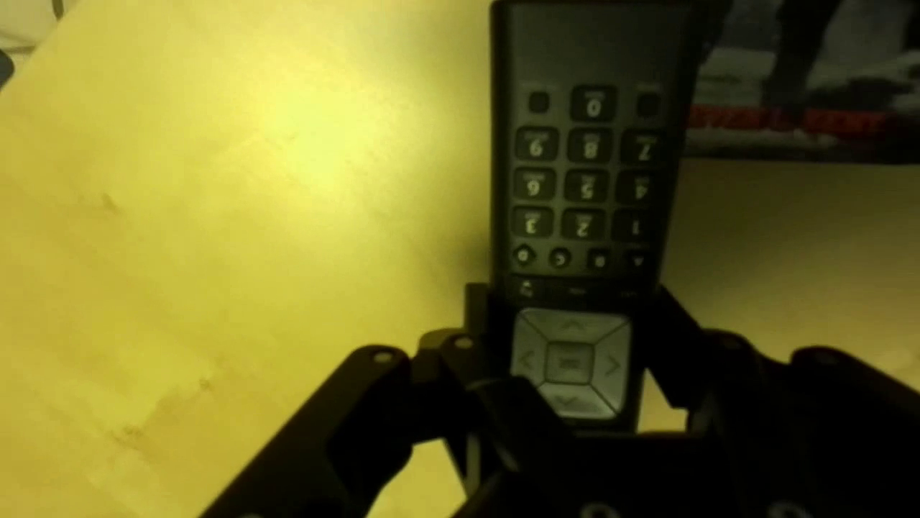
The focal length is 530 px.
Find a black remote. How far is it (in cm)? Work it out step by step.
Pixel: (586, 187)
Endpoints: (492, 211), (669, 211)
Span in pixels = 669 - 492 = 177 px
Real span ~ 4.4 cm
Depth = focal length * real span / span in pixels = 530 * 4.4 / 177 = 13.2 cm
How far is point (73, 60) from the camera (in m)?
0.178
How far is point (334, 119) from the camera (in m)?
0.187
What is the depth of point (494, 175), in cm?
13.5
